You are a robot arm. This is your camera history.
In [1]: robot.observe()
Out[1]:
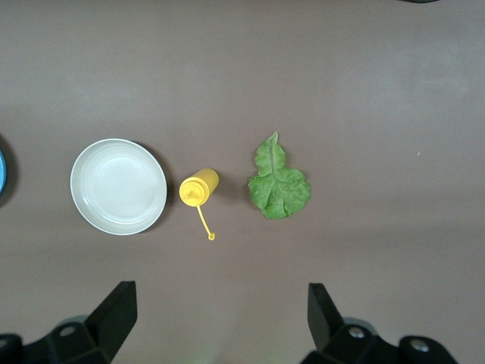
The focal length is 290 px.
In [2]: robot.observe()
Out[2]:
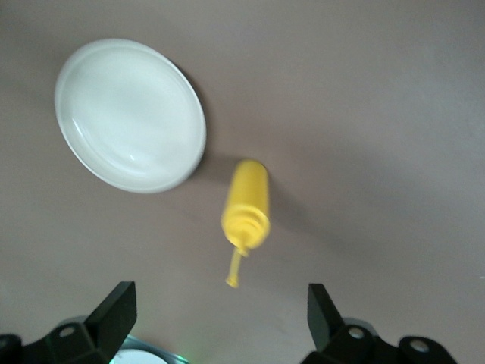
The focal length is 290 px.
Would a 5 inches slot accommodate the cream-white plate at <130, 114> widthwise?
Nope
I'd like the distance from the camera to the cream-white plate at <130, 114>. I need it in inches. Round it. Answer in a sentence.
The distance from the camera to the cream-white plate at <130, 114> is 16 inches.
